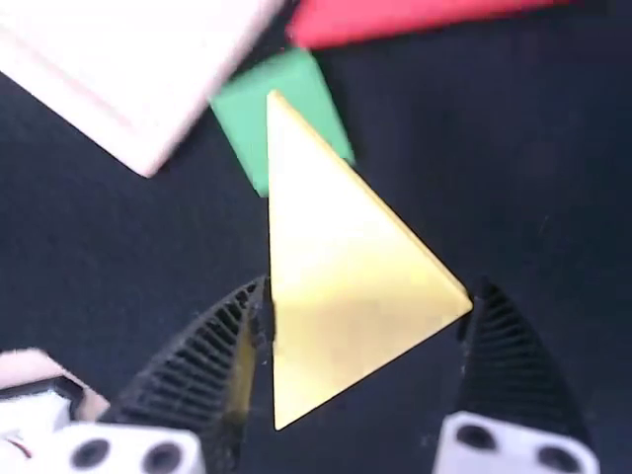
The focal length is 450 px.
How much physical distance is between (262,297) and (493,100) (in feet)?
0.330

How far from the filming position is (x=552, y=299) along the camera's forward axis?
18.4 centimetres

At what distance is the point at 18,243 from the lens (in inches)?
7.04

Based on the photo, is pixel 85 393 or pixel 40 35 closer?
pixel 40 35

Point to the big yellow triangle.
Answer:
(335, 287)

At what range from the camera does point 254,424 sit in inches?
8.68

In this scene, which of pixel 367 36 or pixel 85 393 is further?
pixel 85 393

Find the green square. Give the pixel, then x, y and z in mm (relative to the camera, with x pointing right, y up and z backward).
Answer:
(308, 87), at (-1, 45, -140)

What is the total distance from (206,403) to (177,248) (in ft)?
0.331

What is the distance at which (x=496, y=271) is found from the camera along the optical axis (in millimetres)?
179

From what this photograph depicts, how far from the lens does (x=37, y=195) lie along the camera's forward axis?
169 mm

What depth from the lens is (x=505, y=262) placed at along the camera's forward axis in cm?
17.7

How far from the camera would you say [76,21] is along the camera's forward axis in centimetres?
14.1

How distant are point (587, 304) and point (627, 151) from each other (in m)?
0.065

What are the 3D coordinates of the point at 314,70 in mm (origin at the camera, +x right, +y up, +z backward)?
(1, 49, -138)

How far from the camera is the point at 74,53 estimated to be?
0.145 m

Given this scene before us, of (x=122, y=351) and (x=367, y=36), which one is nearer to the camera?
(x=367, y=36)

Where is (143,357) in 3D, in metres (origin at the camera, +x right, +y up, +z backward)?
(-0.076, -0.058, -0.204)

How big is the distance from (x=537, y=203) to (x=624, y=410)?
12.4cm
